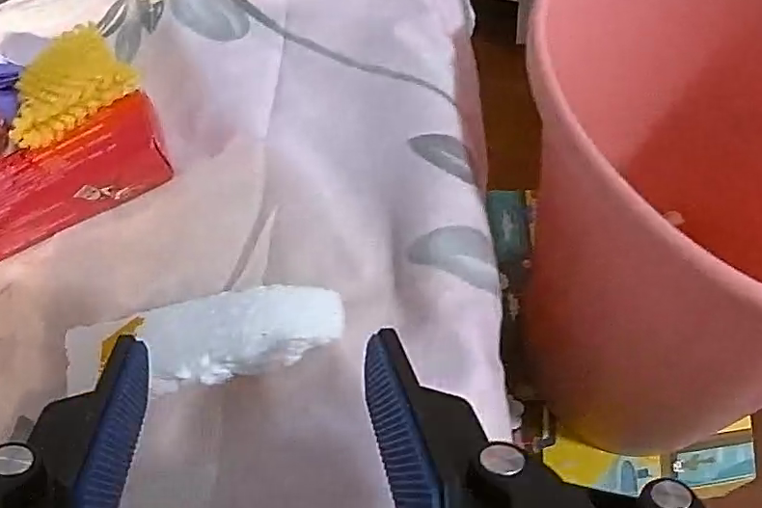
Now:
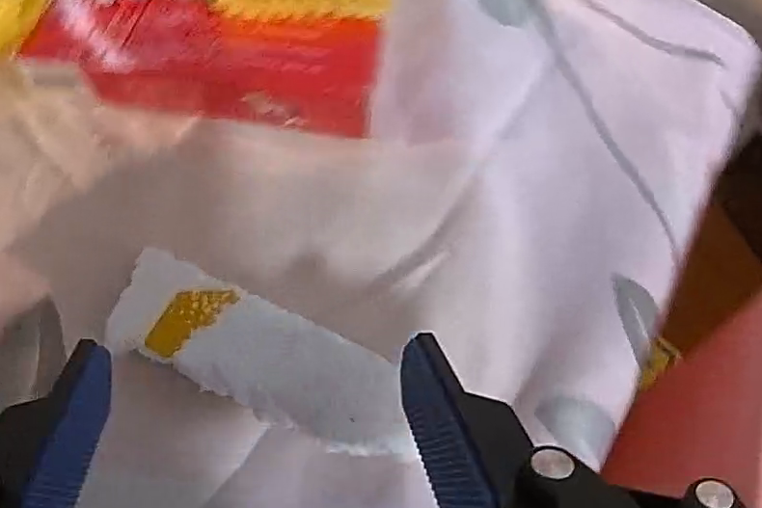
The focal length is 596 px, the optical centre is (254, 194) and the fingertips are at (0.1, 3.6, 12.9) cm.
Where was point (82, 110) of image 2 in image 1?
out of view
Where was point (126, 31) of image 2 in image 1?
out of view
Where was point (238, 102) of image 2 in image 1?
[75, 203]
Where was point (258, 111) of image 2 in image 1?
[92, 200]
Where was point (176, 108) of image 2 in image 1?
[37, 237]
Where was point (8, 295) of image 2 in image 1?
out of view
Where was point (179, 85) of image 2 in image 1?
[29, 218]
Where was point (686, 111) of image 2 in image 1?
[403, 4]
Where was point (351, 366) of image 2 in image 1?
[264, 300]
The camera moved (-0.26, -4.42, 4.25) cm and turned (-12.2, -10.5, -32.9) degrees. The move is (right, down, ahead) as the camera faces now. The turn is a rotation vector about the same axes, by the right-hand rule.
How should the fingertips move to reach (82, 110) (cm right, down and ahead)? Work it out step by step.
Same point in image 1: out of view, so can't triangulate
Depth by eye ≈ 22.8 cm
Right of the camera ≈ -6.9 cm
Down from the camera ≈ -3.4 cm
From the fingertips = (right, down, depth) − fingertips = (-6.9, -3.4, 22.8) − (0.1, 3.6, 12.9) = (-7.0, -7.0, 9.9) cm
Would closing now pinch that exact spot? no
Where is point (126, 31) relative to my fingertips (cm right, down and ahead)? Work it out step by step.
Same point in image 1: out of view, so can't triangulate
Depth by eye ≈ 21.4 cm
Right of the camera ≈ -4.8 cm
Down from the camera ≈ -6.1 cm
From the fingertips = (right, down, depth) − fingertips = (-4.8, -6.1, 21.4) − (0.1, 3.6, 12.9) = (-4.9, -9.7, 8.5) cm
Would closing now pinch that exact spot? no
